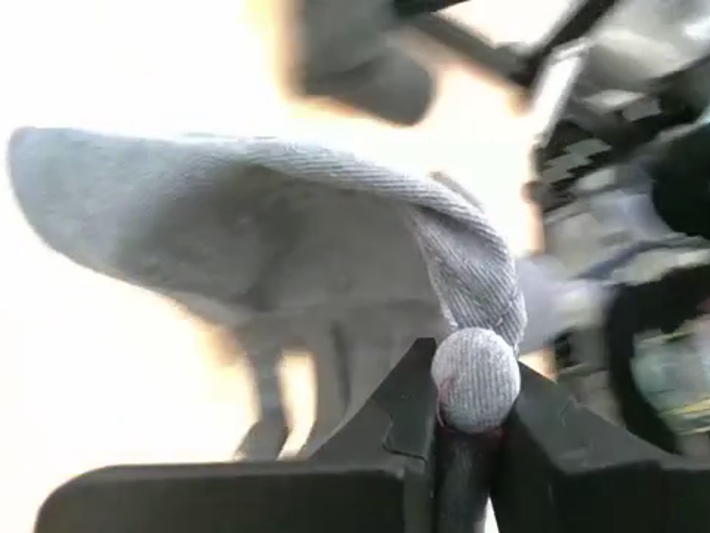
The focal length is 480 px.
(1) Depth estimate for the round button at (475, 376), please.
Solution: 7.6 centimeters
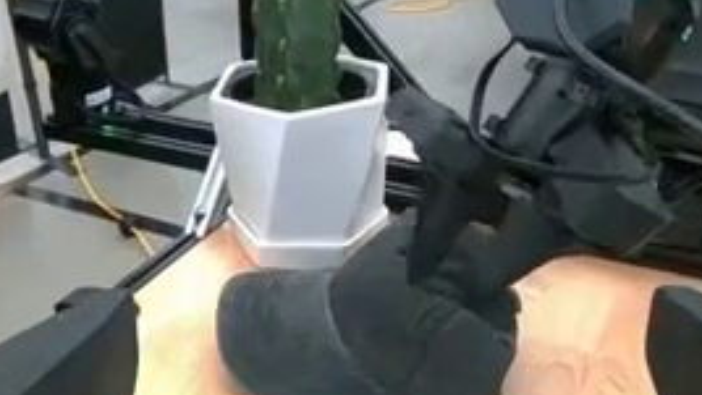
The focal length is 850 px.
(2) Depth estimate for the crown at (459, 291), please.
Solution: 51.6 centimeters
